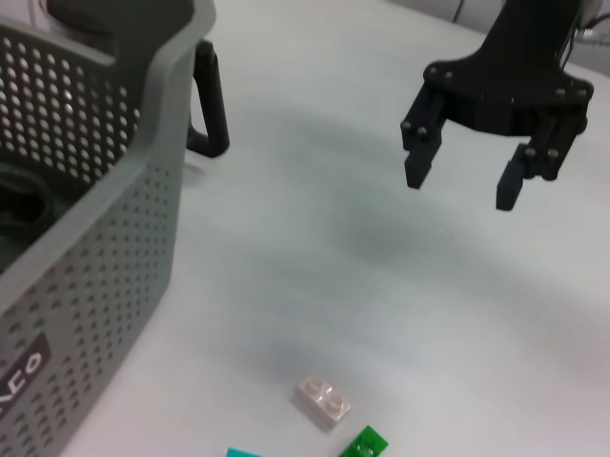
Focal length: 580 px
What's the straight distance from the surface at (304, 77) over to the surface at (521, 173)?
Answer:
36.2 centimeters.
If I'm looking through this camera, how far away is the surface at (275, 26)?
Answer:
68.8 centimeters.
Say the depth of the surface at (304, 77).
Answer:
61.9 centimeters.
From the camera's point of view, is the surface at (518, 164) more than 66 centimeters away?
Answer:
Nope.
